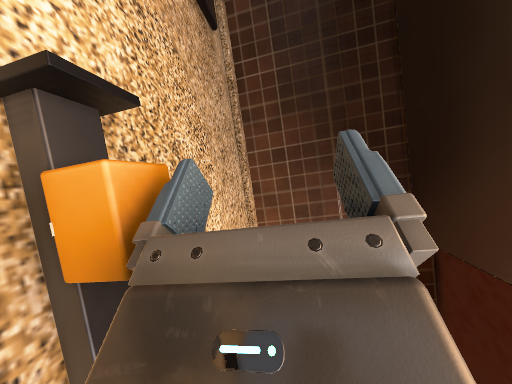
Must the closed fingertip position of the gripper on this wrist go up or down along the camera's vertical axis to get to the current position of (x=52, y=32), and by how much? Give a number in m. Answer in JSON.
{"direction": "up", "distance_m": 0.111}

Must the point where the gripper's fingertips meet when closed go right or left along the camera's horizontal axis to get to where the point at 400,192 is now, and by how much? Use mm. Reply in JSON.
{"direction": "right", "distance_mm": 51}

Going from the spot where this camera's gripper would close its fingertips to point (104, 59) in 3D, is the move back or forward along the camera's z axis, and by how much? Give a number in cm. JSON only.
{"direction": "forward", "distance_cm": 5.9}

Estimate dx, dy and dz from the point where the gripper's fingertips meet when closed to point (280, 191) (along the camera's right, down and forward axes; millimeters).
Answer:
(95, 16, 621)

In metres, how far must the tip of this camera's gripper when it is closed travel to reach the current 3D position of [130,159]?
0.166

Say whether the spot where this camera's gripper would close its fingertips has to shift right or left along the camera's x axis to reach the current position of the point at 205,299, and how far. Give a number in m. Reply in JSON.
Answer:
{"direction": "left", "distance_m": 0.022}

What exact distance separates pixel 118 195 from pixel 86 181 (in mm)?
18

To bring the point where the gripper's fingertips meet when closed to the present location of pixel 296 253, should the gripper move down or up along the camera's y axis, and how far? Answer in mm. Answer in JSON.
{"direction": "down", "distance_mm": 38}

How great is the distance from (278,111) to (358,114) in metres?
0.296

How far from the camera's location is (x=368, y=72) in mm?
654

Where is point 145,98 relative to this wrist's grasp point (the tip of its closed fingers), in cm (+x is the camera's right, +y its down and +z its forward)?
(-15.2, -10.5, 11.0)

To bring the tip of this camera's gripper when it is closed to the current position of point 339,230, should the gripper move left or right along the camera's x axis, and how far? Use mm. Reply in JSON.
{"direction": "right", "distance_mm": 22}

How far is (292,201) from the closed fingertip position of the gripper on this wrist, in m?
0.635

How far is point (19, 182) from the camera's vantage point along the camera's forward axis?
11.8cm

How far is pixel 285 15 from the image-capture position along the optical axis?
2.248 ft

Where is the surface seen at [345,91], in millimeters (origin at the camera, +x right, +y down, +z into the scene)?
(331, -372, 673)

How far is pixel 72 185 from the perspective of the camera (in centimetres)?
10.2

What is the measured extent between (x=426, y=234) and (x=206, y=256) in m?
0.076

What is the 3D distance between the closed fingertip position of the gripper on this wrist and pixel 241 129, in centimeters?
56.7

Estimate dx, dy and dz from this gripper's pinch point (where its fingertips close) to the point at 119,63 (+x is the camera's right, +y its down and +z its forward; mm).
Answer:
(-162, -128, 77)
